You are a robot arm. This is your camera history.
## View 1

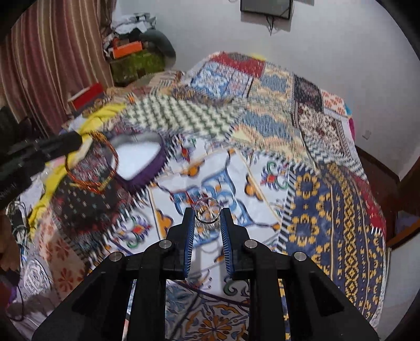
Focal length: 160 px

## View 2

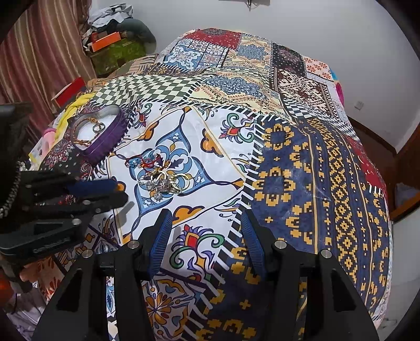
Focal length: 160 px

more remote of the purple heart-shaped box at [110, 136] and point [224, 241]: the purple heart-shaped box at [110, 136]
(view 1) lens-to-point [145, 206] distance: 8.3 inches
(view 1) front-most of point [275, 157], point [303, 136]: point [275, 157]
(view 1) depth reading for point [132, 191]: 8.9 inches
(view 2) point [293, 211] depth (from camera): 4.7 inches
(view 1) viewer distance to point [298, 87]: 20.7 inches
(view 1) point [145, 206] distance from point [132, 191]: 1.3 inches
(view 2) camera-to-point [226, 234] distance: 4.8 inches
